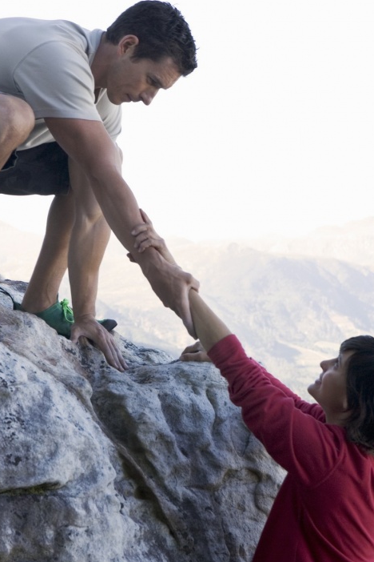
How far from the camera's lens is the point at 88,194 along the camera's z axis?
20.8 ft

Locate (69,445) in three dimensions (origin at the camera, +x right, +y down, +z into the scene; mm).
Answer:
(-704, 988, 5177)

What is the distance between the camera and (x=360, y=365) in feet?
16.8

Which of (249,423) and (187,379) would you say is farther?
(187,379)

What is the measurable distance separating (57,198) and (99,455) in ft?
7.35

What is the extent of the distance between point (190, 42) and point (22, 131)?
4.51 feet

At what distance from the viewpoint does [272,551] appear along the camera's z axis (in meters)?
5.20

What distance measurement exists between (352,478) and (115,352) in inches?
88.3

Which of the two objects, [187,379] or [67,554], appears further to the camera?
[187,379]

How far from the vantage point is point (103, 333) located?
6.64 m

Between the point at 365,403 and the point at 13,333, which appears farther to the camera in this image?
the point at 13,333

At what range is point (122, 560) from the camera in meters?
5.23

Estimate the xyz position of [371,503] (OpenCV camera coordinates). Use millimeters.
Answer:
(1078, 1302, 5026)

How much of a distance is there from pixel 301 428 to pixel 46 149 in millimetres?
2902

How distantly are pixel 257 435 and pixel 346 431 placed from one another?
1.73 ft

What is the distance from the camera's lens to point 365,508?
5.01 m

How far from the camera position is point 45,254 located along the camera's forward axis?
6710 millimetres

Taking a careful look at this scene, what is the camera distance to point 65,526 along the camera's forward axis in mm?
5019

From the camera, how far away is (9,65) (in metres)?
5.86

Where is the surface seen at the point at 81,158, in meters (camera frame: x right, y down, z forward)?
(-0.72, -0.83, 5.84)

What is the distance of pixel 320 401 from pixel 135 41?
276cm
